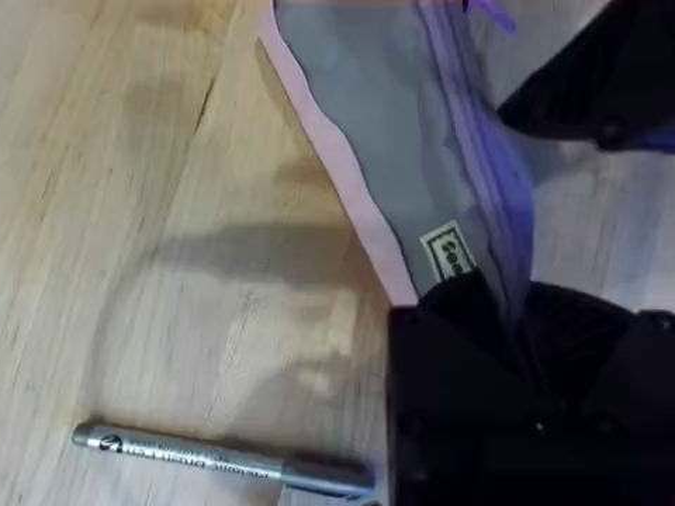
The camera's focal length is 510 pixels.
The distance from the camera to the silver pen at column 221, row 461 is 246 millimetres.
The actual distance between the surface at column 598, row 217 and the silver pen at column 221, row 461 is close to 230 millimetres.
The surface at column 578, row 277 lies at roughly 264 millimetres from the camera.
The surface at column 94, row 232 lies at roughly 265 millimetres from the camera.
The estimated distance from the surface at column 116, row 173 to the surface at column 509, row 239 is 198 millimetres.
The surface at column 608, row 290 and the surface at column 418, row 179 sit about 140 millimetres from each other.
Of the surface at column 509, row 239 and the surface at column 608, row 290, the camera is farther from the surface at column 608, row 290.
